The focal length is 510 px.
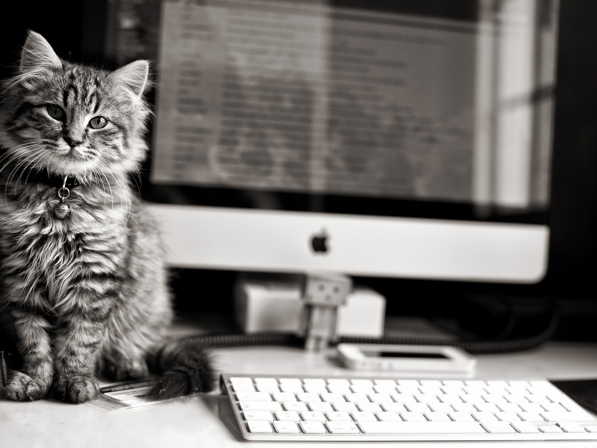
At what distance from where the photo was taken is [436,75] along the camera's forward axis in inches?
38.1

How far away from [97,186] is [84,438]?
318mm

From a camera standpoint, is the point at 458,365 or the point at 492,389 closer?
the point at 492,389

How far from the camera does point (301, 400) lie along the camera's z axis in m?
0.57

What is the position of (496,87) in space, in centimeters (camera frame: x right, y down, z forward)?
(38, -26, 99)

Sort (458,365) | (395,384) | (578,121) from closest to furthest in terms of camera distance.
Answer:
(395,384) → (458,365) → (578,121)

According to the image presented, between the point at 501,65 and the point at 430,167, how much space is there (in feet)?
0.80

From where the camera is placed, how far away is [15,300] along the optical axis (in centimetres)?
64

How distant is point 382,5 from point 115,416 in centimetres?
81

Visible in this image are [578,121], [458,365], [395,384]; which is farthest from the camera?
[578,121]

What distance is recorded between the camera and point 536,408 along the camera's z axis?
2.00 feet

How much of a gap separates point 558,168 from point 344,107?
27.6 inches

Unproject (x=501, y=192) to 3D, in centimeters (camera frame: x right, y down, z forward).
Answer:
(40, -6, 100)

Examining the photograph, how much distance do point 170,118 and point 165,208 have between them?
0.16 meters

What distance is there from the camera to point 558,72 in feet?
4.27

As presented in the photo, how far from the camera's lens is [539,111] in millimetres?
1009

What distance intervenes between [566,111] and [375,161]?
2.21 feet

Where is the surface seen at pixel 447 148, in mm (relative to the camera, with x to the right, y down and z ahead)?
(286, -144, 981)

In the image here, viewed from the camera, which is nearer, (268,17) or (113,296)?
(113,296)

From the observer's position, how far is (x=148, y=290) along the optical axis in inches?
29.5

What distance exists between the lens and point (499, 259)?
986mm

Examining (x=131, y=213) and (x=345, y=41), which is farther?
(x=345, y=41)

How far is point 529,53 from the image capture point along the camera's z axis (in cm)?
101
